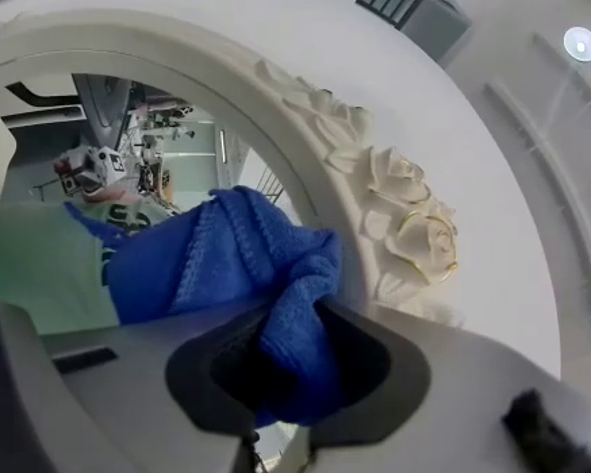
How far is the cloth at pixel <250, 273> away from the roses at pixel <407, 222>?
~10.0cm
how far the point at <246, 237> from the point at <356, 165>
~8.7cm
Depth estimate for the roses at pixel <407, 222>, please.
~12.1cm
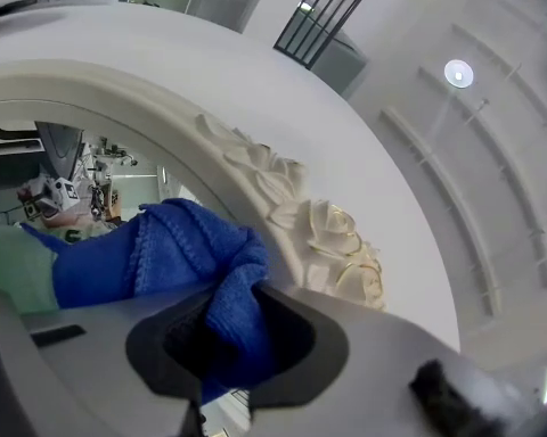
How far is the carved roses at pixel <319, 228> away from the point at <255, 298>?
~7.0cm
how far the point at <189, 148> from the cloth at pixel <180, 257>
~9.0cm
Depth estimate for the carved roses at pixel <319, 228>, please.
~13.4cm
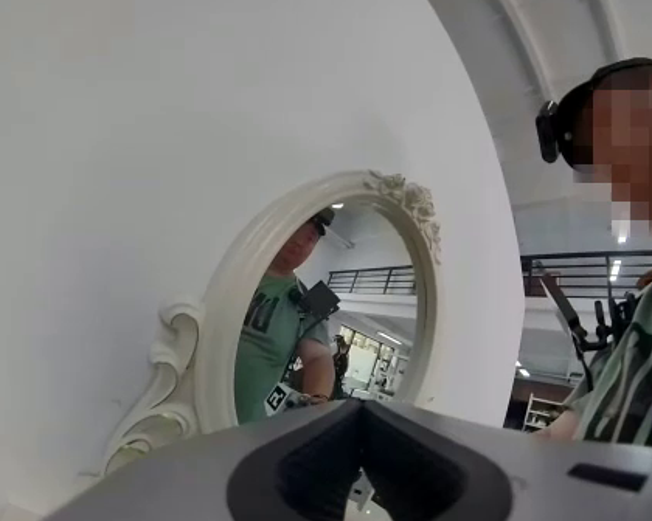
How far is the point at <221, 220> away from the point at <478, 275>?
~92.7cm
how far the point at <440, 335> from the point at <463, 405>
~39.5cm
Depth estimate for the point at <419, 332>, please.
~57.4cm
